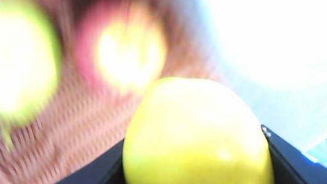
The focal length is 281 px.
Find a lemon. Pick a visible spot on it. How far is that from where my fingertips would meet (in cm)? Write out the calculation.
Where the fingertips would meet: at (201, 136), depth ≈ 13.3 cm
Lemon: at (197, 156), depth ≈ 8.6 cm
Forward = object depth - fingertip depth = 8.6 - 13.3 = -4.7 cm
Right of the fingertips ≈ -0.1 cm
Down from the fingertips ≈ -0.3 cm
Total distance = sqrt(forward^2 + right^2 + down^2) = sqrt((-4.7)^2 + (-0.1)^2 + (-0.3)^2) = 4.7 cm
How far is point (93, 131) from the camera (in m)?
0.283
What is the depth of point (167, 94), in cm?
10.3
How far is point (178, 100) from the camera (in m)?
0.099
